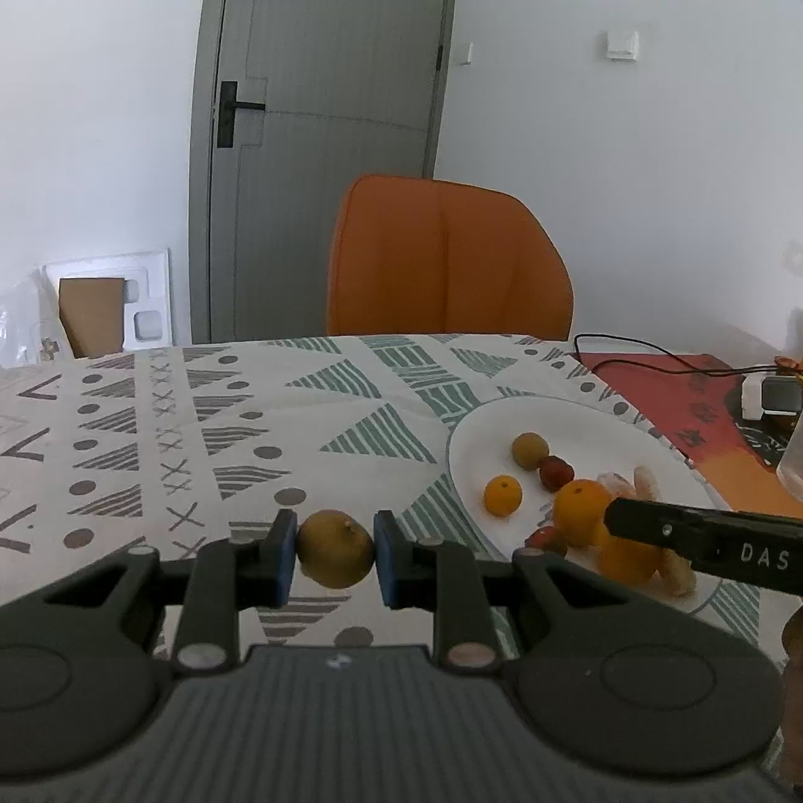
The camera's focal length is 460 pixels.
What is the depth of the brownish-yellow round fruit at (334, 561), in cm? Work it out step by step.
True size ≈ 2.4 cm
Endpoints: (334, 510), (334, 589)
Apparent size = 589 - 510 = 79 px
Depth = focal length · true size / apparent size = 460 · 2.4 / 79 = 14.0 cm
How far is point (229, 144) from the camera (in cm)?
130.8
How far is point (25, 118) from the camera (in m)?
1.010
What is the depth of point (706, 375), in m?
0.560
